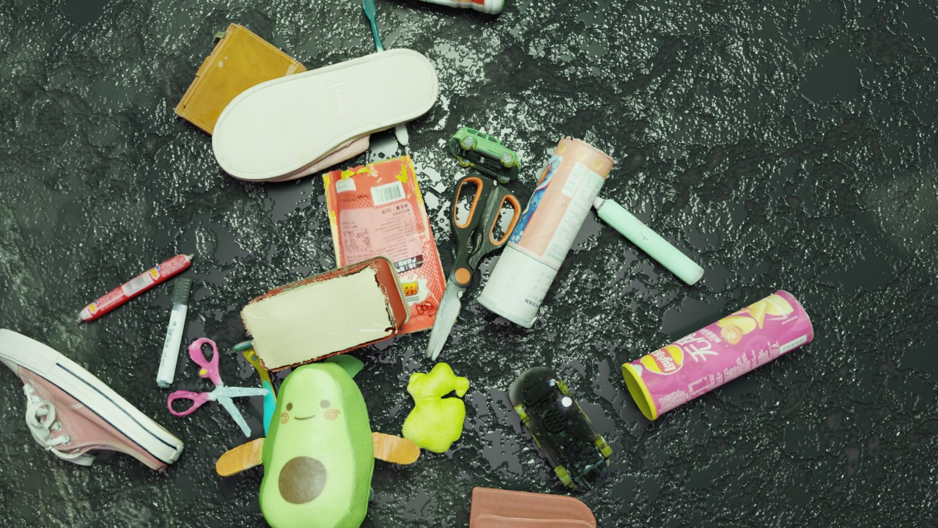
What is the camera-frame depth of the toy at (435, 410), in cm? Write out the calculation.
Edges: (437, 363), (437, 453)
True size parallel to the image plane ~ 10.6 cm
Size in the image = 453 - 363 = 90 px
Focal length ~ 670 px
Distance = focal length * true size / size in the image = 670 * 10.6 / 90 = 78.9 cm
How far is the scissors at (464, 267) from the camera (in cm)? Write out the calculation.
Edges: (493, 180), (434, 359)
True size parallel to the image plane ~ 22.0 cm
Size in the image = sqrt((493 - 434)**2 + (359 - 180)**2) = 188 px
Distance = focal length * true size / size in the image = 670 * 22.0 / 188 = 78.4 cm
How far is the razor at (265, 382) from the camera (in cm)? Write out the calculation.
Edges: (235, 344), (268, 430)
True size parallel to the image plane ~ 10.7 cm
Size in the image = sqrt((268 - 235)**2 + (430 - 344)**2) = 92 px
Distance = focal length * true size / size in the image = 670 * 10.7 / 92 = 77.9 cm
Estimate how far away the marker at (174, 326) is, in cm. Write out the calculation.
Edges: (185, 277), (163, 387)
True size parallel to the image plane ~ 13.2 cm
Size in the image = sqrt((185 - 163)**2 + (387 - 277)**2) = 112 px
Distance = focal length * true size / size in the image = 670 * 13.2 / 112 = 79.0 cm
